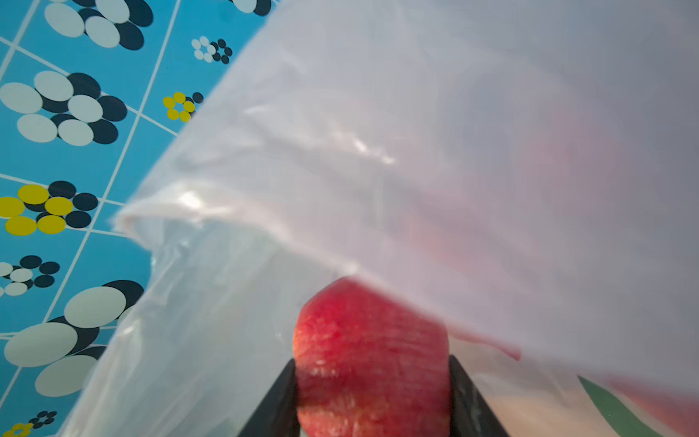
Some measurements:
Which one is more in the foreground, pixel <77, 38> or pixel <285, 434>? Pixel <285, 434>, it seems.
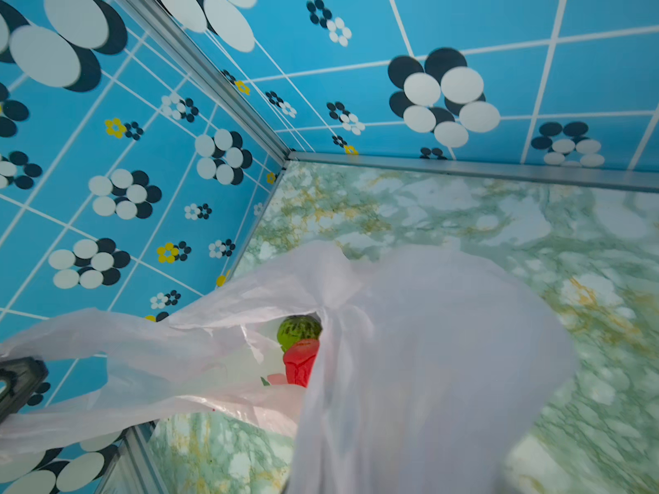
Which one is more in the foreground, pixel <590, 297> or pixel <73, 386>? Pixel <590, 297>, it seems.
